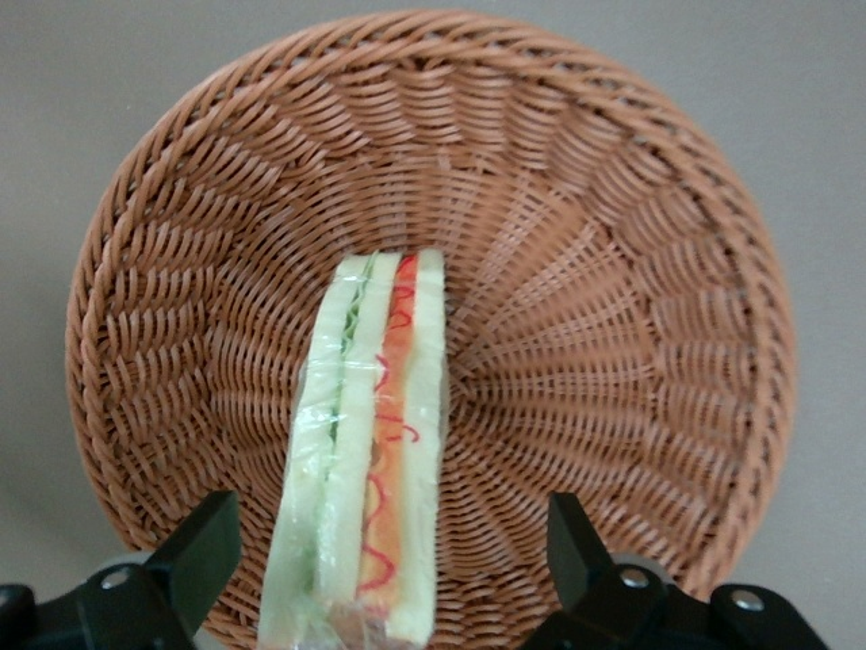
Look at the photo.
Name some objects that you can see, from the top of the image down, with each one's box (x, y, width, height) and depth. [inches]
1. brown wicker basket: [68, 12, 726, 637], 9.4 in
2. wrapped sandwich: [258, 251, 189, 399], 5.9 in

